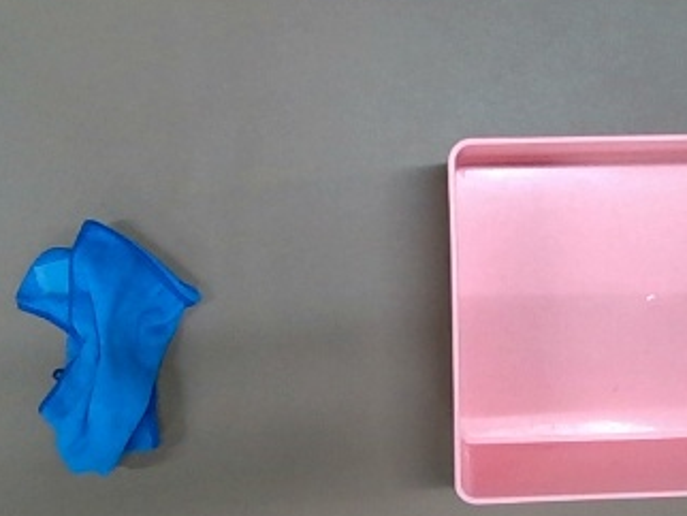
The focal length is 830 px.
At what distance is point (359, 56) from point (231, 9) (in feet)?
0.329

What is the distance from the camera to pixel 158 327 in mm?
641

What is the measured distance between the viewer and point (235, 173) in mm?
638

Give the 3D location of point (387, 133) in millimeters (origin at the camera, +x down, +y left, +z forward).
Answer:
(-93, -34, 625)

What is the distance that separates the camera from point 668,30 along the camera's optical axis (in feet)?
1.977

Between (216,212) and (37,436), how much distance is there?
233 mm

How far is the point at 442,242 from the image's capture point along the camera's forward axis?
24.71 inches

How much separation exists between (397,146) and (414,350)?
0.157m

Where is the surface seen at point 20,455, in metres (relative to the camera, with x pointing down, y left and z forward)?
(0.159, 0.259, 0.672)

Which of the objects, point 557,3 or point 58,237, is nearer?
point 557,3

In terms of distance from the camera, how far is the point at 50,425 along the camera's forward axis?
0.668m

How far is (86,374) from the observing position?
24.74 inches

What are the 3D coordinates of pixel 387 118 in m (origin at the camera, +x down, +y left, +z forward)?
(-0.104, -0.033, 0.624)

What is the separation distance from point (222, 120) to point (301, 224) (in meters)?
0.097

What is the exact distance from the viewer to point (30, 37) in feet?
2.103

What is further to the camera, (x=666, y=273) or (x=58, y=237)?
(x=58, y=237)

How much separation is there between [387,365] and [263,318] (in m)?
0.103

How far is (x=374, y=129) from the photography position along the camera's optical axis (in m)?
0.626

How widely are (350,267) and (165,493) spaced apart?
0.238 meters

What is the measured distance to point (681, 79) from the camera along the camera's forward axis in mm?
604
